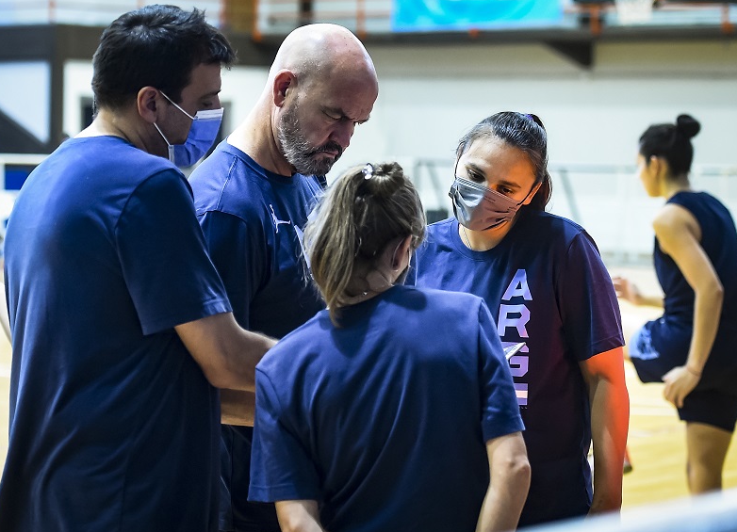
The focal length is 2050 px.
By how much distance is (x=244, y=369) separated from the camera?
354 cm

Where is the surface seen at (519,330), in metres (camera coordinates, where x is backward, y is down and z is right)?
(-4.16, 0.13, 0.31)

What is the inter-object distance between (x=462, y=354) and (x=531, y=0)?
23230mm

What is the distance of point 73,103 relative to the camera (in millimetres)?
28262

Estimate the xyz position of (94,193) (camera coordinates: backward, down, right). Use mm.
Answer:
(-3386, -120, -452)

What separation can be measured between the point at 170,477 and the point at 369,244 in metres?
0.58

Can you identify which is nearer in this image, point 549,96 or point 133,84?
point 133,84

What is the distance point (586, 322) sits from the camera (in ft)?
13.5

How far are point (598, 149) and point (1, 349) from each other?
13226mm

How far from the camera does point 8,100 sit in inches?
1111

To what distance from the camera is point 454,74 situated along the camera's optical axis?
29814 mm

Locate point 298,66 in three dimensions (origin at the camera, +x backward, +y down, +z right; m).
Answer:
(-4.46, -0.43, -0.15)

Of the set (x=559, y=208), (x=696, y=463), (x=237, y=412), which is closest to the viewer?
(x=237, y=412)

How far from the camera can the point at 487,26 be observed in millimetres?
27221

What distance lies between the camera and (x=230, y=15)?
31.0 metres

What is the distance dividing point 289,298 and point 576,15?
2316 cm

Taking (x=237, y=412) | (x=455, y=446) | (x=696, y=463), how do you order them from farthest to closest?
(x=696, y=463) → (x=237, y=412) → (x=455, y=446)

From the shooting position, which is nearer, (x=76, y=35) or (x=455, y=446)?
(x=455, y=446)

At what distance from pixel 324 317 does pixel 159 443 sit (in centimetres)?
40

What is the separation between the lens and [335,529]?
11.1 ft

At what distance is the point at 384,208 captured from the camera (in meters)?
3.32

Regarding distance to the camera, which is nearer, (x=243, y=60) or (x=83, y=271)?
(x=83, y=271)

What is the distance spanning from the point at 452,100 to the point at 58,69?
5918 millimetres
